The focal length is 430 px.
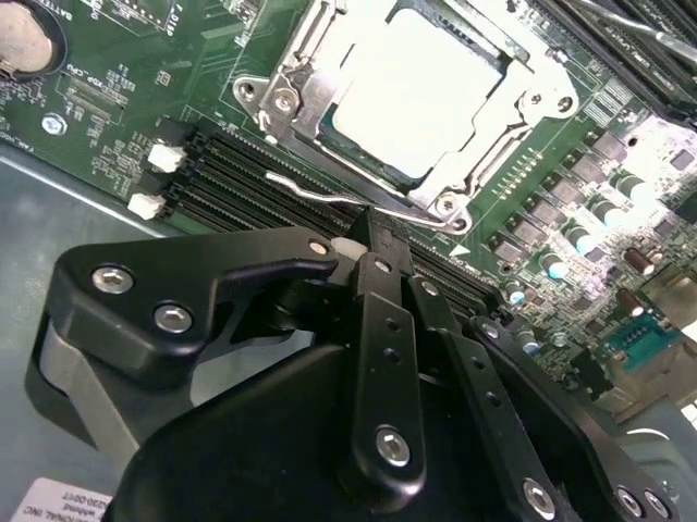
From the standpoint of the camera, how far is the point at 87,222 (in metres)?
0.15

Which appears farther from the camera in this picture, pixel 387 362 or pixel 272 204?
pixel 272 204

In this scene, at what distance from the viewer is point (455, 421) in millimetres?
83

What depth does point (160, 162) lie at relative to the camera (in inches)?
5.58

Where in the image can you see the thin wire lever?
[316,197]

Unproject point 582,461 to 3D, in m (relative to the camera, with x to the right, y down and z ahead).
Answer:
(0.049, 0.042, 0.088)

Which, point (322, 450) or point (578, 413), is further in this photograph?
point (578, 413)

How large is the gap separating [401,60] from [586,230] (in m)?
0.10

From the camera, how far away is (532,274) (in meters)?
0.19

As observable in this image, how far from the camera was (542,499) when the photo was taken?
0.07 metres

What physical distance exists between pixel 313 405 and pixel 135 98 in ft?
0.42

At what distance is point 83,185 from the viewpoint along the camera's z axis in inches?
6.45

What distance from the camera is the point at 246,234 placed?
10.5 cm

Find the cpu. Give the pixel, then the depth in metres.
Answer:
[419,98], 0.142 metres

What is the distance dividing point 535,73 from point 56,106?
0.17 meters

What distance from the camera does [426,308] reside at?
0.388ft

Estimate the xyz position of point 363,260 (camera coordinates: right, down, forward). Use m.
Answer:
(0.005, 0.001, 0.122)

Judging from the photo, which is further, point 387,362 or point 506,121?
point 506,121

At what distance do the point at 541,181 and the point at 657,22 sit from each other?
2.35 inches
